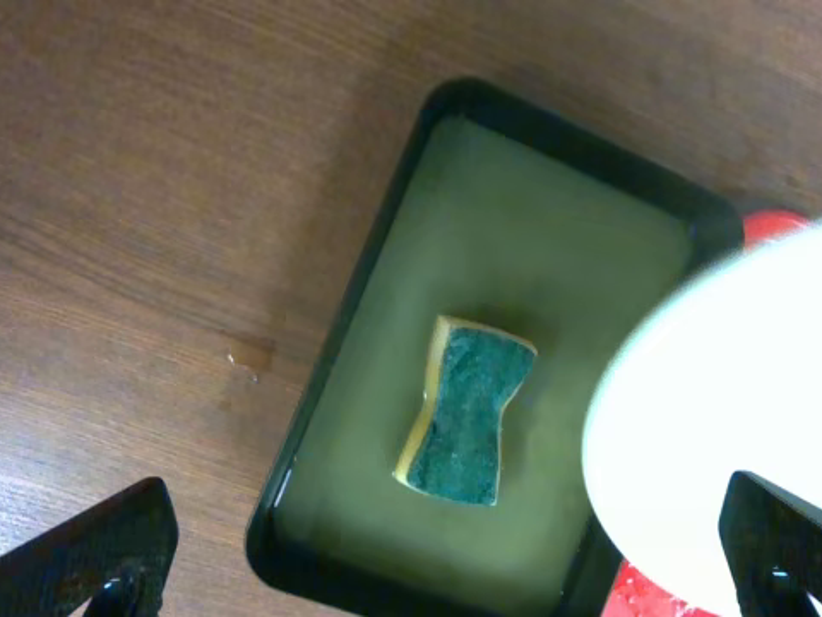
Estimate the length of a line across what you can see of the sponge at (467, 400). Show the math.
True span ≈ 9.2 cm
Opposite edges: (442, 497), (488, 325)
Apparent span = √((488 - 442)² + (497 - 325)²) = 178 px
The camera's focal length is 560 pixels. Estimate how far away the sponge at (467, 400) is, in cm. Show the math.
Distance = focal length · true span / apparent span = 560 · 9.2 / 178 = 28.9 cm
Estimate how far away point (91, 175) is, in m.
0.291
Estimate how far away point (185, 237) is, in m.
0.298
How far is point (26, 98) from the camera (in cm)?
28.7
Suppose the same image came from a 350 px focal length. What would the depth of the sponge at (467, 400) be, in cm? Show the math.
Distance = focal length · true span / apparent span = 350 · 9.2 / 178 = 18.1 cm
